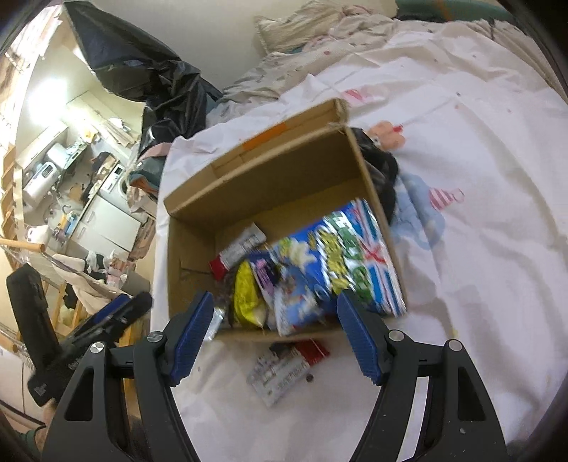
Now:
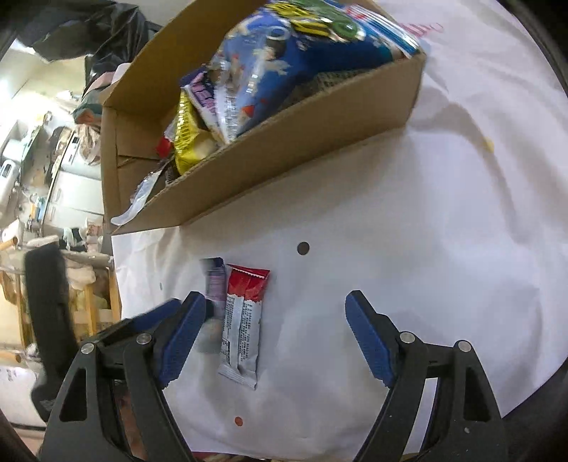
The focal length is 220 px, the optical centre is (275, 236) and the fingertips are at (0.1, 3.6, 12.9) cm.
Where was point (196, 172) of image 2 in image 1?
[256, 340]
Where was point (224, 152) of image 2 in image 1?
[277, 340]
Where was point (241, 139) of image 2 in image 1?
[289, 339]
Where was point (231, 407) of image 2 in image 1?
out of view
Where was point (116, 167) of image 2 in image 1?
[179, 279]
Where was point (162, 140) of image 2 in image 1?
[216, 259]
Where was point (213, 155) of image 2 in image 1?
[271, 340]
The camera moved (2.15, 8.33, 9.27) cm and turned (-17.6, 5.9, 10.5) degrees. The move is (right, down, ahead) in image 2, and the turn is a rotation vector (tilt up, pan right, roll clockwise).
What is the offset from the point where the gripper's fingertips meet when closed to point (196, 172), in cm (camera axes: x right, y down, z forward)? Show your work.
Same point in image 1: (256, 340)
Lens distortion: too large to triangulate
Depth by eye ≈ 13.1 cm
Right of the camera ≈ -5.1 cm
Down from the camera ≈ -4.2 cm
From the fingertips = (right, down, depth) - fingertips = (-5.1, -4.2, 13.1) - (0.1, 3.6, 12.9) = (-5.2, -7.8, 0.2) cm
Between the fingers? no
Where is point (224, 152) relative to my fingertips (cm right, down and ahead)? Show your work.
Same point in image 1: (277, 340)
Lens distortion: too large to triangulate
Depth by eye ≈ 11.8 cm
Right of the camera ≈ -2.9 cm
Down from the camera ≈ -4.9 cm
From the fingertips = (right, down, depth) - fingertips = (-2.9, -4.9, 11.8) - (0.1, 3.6, 12.9) = (-3.0, -8.5, -1.1) cm
Between the fingers? no
